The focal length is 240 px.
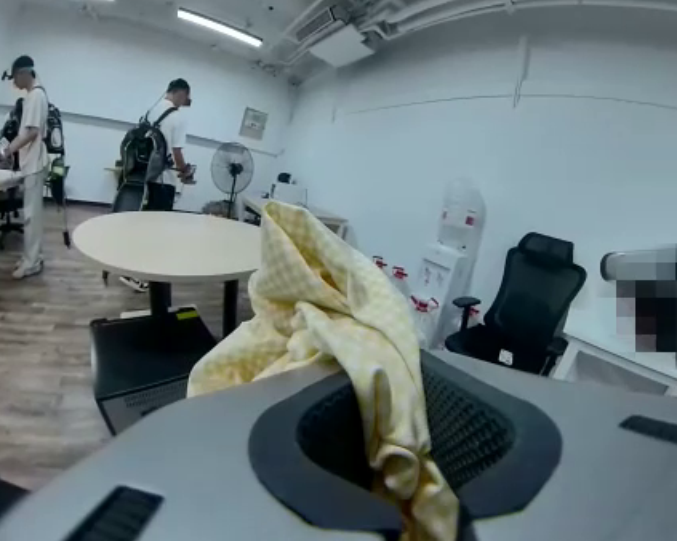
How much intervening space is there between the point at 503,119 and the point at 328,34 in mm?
2694

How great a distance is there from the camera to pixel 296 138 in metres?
4.672

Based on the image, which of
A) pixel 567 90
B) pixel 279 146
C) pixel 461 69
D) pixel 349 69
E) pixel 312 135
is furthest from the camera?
pixel 279 146

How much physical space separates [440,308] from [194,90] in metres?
5.643

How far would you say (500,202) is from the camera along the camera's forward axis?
62.41 inches

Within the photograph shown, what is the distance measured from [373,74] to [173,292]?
12.173ft

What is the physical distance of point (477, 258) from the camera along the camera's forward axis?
1765mm

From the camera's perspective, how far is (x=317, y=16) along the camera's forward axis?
214.0 centimetres

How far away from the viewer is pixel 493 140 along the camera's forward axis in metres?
1.573

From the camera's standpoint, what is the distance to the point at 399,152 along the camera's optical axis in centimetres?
245.4

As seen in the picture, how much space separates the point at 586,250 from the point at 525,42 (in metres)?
2.002

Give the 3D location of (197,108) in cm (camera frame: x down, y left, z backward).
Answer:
(-303.7, 297.2, -399.5)

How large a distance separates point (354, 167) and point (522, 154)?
2.178m

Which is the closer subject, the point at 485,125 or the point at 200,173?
the point at 485,125

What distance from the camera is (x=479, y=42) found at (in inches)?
59.93

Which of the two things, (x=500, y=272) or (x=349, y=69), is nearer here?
(x=500, y=272)

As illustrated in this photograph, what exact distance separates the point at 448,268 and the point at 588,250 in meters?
1.011

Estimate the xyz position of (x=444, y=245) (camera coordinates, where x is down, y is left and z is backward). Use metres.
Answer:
(-0.181, -0.814, -1.741)

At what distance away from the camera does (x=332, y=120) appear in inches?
142.62

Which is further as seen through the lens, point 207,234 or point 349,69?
point 349,69

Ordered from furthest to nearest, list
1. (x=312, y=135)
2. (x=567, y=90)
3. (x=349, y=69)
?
(x=312, y=135) → (x=349, y=69) → (x=567, y=90)

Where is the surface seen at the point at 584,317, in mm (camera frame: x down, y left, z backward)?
(341, -1364, -941)

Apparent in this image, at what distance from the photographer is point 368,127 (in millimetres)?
2878
